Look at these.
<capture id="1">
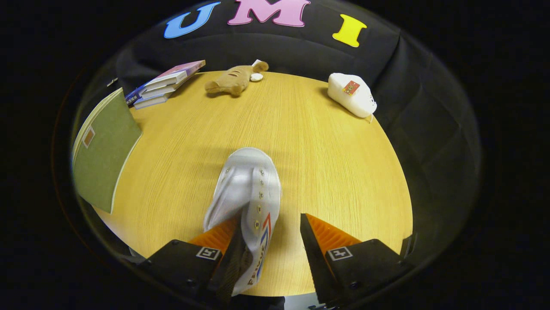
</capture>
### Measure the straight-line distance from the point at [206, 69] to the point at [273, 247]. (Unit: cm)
~84.6 centimeters

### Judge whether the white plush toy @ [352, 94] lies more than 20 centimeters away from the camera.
yes

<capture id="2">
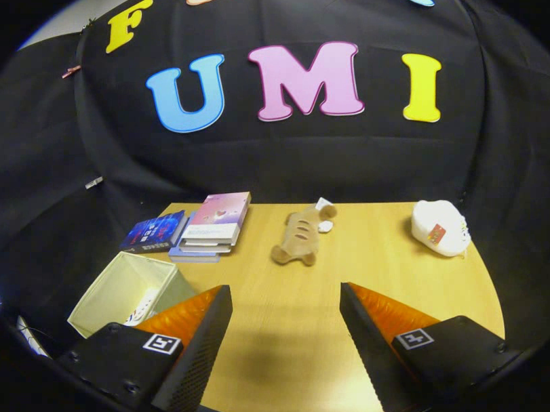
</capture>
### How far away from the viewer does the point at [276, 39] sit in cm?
~50.6 centimeters

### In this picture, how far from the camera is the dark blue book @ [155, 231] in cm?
~66.7 centimeters

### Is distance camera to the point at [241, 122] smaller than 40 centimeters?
no

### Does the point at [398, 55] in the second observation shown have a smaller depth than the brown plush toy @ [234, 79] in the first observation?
no

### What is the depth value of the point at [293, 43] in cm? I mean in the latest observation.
~50.8 centimeters

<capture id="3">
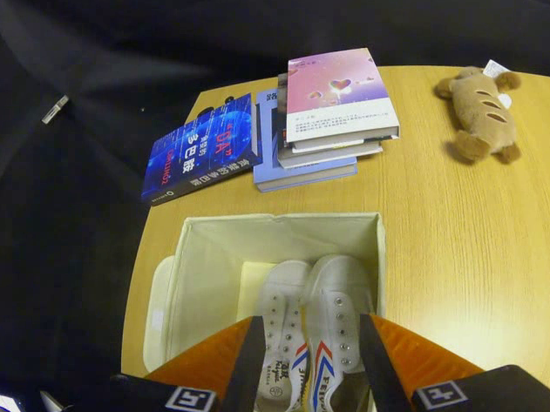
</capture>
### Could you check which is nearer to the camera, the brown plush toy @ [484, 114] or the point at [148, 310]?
the brown plush toy @ [484, 114]

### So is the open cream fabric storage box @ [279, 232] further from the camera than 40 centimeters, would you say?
no

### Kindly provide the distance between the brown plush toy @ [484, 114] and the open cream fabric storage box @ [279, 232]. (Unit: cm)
~37.0 centimeters

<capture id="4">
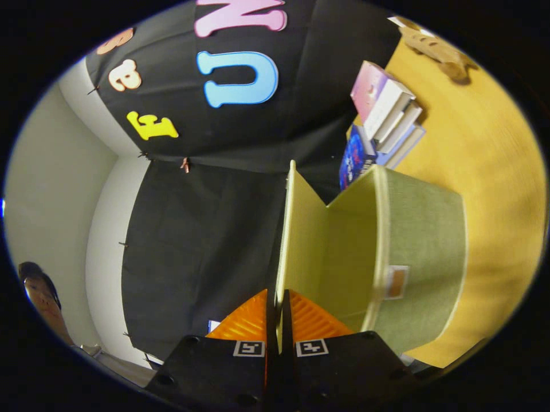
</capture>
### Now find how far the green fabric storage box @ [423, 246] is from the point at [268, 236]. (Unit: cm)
~90.7 centimeters

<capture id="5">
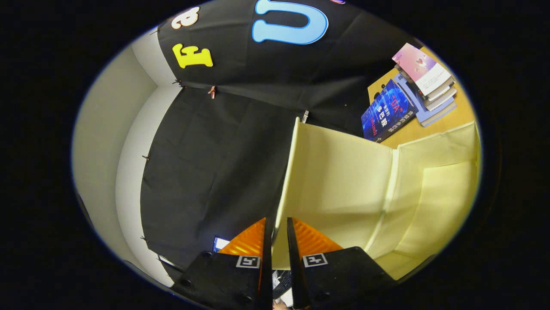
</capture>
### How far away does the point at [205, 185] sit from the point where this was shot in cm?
~82.7 centimeters

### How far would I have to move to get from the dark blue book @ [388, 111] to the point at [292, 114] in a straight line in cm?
~64.4 centimeters

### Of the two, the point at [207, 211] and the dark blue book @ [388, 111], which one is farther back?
the point at [207, 211]

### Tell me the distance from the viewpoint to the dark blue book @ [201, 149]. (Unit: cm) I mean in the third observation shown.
~48.5 centimeters

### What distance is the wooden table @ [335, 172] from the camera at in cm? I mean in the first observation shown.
~25.9 centimeters

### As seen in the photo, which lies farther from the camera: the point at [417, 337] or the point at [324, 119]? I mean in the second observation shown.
the point at [324, 119]

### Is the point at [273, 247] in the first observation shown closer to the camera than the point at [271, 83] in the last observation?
yes

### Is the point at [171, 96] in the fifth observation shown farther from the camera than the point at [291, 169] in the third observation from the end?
yes

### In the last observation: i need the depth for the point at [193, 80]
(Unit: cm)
~85.9 centimeters

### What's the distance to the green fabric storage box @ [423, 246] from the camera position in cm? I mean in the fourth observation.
~14.6 centimeters

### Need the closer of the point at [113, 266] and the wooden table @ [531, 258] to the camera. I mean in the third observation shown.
the wooden table @ [531, 258]

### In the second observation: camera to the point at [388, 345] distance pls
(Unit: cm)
~6.8 centimeters

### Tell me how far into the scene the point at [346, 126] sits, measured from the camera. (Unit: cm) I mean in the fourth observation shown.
~72.3 centimeters

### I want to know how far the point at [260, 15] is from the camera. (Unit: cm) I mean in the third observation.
~48.8 centimeters

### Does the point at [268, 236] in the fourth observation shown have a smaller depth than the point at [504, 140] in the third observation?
no

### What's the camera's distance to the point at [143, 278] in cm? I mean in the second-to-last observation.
~98.4 centimeters

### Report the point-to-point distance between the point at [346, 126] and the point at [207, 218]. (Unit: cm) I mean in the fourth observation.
~95.8 centimeters

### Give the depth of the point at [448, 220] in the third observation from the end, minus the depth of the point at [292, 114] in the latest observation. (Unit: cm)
-53.9 centimeters

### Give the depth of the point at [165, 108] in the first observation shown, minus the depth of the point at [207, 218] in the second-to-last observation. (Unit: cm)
-80.1 centimeters

